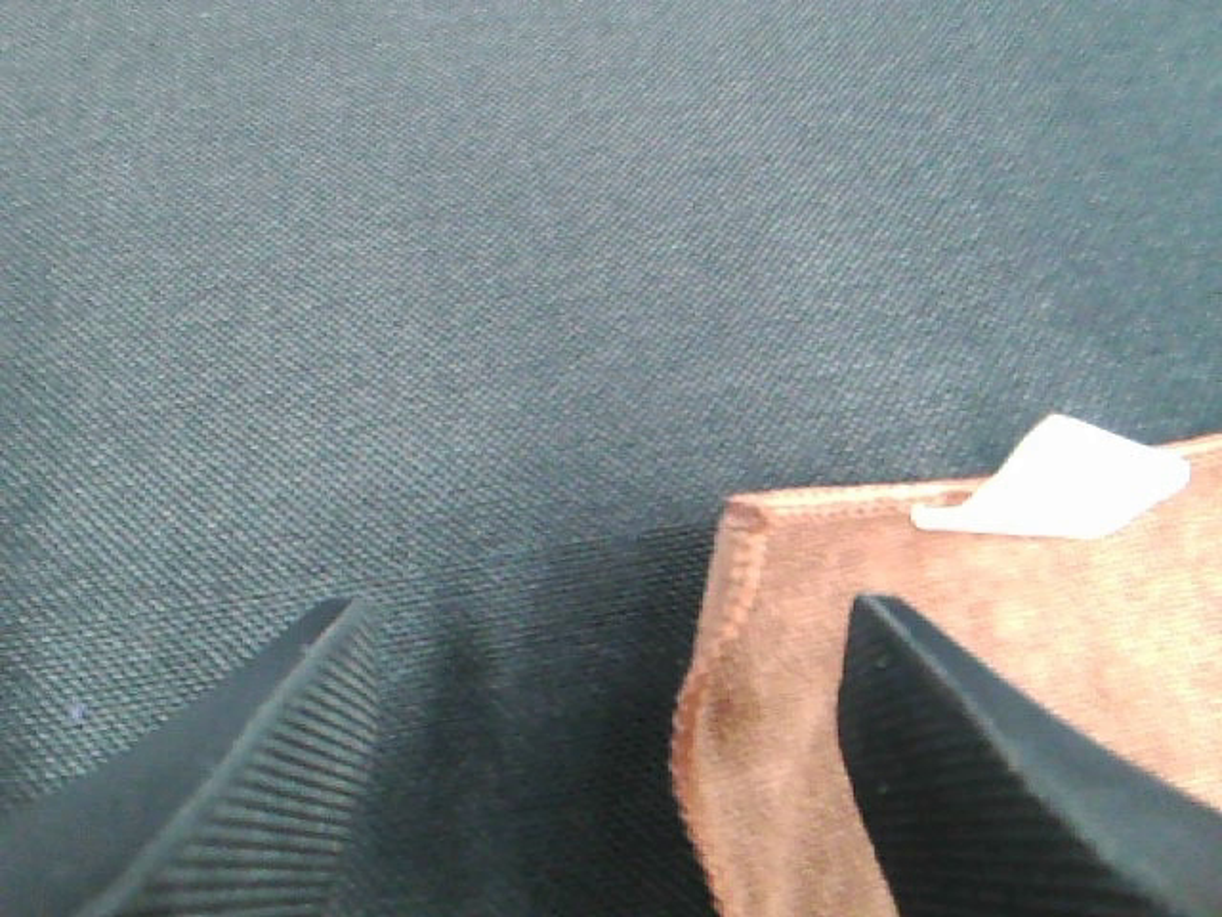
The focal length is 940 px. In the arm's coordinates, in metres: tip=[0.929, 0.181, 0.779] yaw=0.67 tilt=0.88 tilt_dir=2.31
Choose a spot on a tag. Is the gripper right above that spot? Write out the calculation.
Tag: pixel (1053, 480)
Where the gripper would land: (622, 738)
Gap right in the picture: about 0.079 m
Gap up in the picture: about 0.043 m
Picture right, in the arm's axes = (cos(yaw), sin(yaw)) = (cos(0.67), sin(0.67)) = (0.784, 0.621)
Picture up, in the arm's axes = (-sin(yaw), cos(yaw)) = (-0.621, 0.784)
Move = gap right * picture right + gap up * picture up = 0.079 * (0.784, 0.621) + 0.043 * (-0.621, 0.784) = (0.035, 0.083) m
Goal = tip + move = (0.929, 0.181) + (0.035, 0.083) = (0.964, 0.264) m
Length of the move = sqrt(0.035^2 + 0.083^2) = 0.090 m
Lined up (within 0.02 m)? 0.090 >= 0.02, so no
